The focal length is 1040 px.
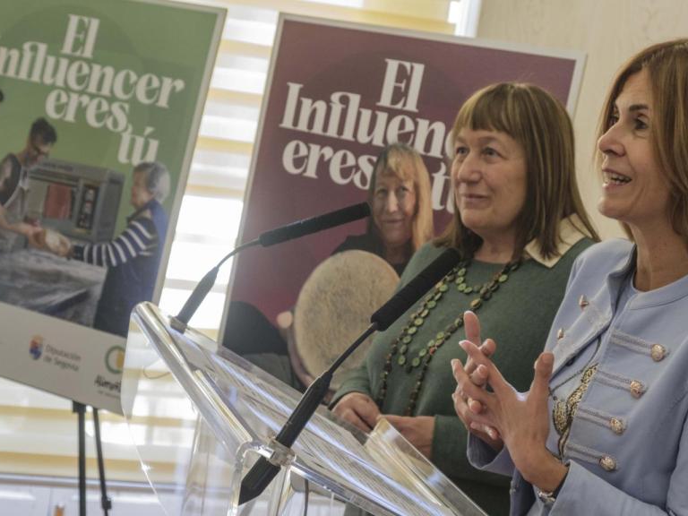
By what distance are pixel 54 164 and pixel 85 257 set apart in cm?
31

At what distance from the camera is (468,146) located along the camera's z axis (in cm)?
213

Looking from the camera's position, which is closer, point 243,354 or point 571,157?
point 571,157

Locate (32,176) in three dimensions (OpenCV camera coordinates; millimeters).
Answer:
(-941, -248, 3130)

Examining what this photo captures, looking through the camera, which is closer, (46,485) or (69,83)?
(69,83)

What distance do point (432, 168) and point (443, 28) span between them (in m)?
1.11

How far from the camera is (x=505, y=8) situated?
12.6ft

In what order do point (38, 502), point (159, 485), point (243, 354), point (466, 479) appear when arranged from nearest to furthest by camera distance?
point (159, 485)
point (466, 479)
point (243, 354)
point (38, 502)

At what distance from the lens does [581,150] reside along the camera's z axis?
357 cm

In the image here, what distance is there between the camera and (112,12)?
3180 mm

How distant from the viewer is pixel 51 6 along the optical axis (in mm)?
3199

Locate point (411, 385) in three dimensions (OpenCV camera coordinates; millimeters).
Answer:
(134, 254, 2070)

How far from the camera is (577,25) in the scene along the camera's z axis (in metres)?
3.65

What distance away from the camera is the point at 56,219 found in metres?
3.10

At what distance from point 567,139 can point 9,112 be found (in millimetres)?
1835

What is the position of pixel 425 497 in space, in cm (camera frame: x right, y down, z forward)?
(8, 25, 107)

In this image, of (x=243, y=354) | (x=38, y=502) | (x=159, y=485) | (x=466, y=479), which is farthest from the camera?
(x=38, y=502)

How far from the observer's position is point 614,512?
4.26 ft

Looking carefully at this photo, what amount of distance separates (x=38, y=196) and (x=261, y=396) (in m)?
2.01

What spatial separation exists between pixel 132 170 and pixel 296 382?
796 millimetres

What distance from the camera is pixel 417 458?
136 cm

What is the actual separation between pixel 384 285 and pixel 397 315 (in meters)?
1.60

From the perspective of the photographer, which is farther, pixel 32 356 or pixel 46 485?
pixel 46 485
